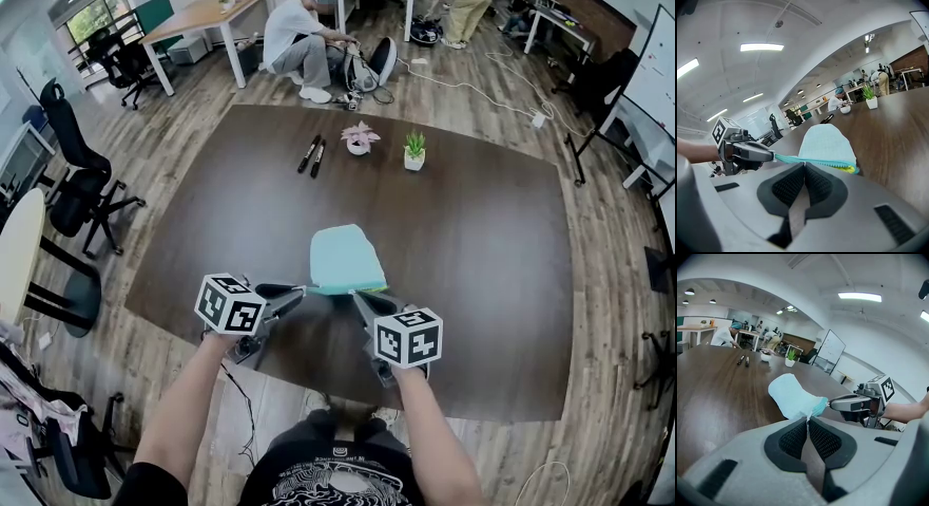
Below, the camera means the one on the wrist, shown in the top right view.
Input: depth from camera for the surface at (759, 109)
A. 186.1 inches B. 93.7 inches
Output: A
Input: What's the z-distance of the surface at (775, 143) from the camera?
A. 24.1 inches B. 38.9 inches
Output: A
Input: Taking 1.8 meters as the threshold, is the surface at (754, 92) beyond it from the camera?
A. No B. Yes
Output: B
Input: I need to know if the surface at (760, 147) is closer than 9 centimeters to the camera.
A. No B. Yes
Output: A
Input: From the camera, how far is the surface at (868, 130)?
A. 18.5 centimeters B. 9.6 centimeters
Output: A
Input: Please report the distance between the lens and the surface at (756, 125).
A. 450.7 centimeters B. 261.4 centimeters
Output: A
